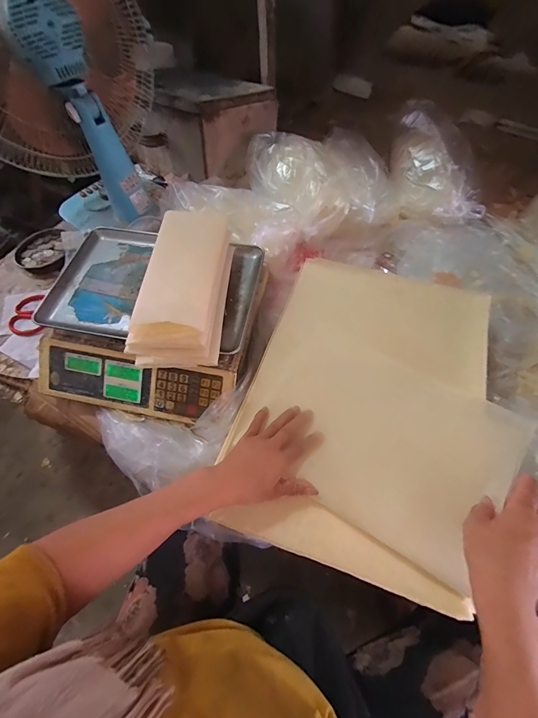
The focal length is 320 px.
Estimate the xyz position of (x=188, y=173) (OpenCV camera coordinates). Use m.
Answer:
(-0.200, -0.462, 0.806)

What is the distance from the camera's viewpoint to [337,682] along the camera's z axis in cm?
36.8

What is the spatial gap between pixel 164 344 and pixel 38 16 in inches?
19.79

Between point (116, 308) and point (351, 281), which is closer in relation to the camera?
point (116, 308)

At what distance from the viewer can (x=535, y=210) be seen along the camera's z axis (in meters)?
0.672

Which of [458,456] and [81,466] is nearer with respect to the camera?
[458,456]

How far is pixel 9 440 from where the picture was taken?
1.008 metres

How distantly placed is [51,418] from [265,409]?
419 mm

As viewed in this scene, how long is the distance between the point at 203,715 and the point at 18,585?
0.187m

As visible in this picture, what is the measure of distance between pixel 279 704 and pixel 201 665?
8.4cm

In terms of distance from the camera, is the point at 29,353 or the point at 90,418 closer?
the point at 90,418

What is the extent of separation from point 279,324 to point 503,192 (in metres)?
0.694

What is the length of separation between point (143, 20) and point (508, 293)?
0.912m

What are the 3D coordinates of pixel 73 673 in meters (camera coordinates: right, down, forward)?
(-0.120, 0.192, 0.197)

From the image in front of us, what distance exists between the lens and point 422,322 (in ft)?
1.786

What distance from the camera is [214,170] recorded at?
773 millimetres

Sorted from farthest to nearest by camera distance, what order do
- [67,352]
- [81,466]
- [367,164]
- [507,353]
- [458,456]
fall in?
1. [81,466]
2. [367,164]
3. [507,353]
4. [67,352]
5. [458,456]

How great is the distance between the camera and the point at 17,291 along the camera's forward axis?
27.67 inches

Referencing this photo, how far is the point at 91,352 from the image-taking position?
521 mm

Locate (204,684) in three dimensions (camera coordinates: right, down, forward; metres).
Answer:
(-0.061, 0.307, 0.304)

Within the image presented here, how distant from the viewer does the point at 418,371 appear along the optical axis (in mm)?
511

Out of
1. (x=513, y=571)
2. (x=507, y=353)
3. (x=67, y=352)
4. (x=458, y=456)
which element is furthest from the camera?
(x=507, y=353)

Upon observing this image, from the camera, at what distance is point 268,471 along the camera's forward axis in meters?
0.397
